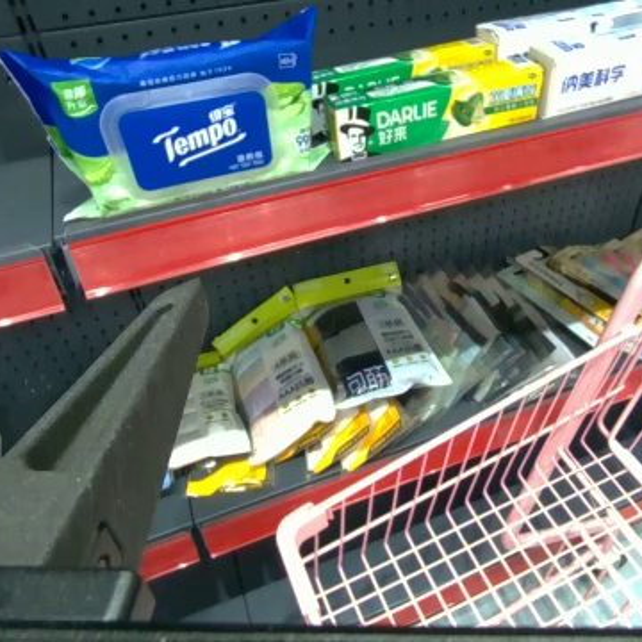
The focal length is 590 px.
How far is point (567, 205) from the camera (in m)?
1.002
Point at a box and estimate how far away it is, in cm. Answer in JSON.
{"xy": [387, 118], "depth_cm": 47.4}
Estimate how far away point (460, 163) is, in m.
0.498
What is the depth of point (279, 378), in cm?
78.0
